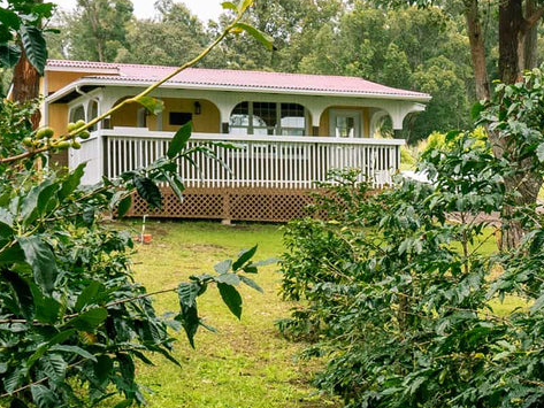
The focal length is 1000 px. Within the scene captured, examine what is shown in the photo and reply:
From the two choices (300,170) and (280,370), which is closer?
(280,370)

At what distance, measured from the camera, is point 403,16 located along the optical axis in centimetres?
4254

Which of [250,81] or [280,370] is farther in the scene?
[250,81]

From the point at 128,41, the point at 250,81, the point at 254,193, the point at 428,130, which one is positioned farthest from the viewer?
the point at 128,41

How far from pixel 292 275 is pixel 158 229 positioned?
789cm

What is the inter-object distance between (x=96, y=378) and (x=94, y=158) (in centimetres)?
1597

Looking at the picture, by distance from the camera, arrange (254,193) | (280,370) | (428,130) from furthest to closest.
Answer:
(428,130), (254,193), (280,370)

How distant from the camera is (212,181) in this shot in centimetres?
1887

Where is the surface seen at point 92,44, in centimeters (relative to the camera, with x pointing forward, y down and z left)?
(4575, -678, 739)

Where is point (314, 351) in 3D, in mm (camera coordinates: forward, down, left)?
(7010, 1027, -303)

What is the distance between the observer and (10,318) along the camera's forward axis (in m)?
2.17

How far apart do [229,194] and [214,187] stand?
0.31 meters

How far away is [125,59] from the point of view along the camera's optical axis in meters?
49.0

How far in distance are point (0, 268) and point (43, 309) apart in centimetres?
12

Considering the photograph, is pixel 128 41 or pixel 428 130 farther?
pixel 128 41

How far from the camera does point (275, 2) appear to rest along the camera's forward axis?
146 feet

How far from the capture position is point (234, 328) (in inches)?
386

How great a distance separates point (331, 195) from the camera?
942 cm

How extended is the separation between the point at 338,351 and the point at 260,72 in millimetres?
20603

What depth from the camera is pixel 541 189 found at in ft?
16.6

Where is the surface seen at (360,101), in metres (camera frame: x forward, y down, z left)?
(23.93, -2.42, -2.13)

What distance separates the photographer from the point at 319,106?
2557 centimetres

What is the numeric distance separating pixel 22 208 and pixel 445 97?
39.9 m
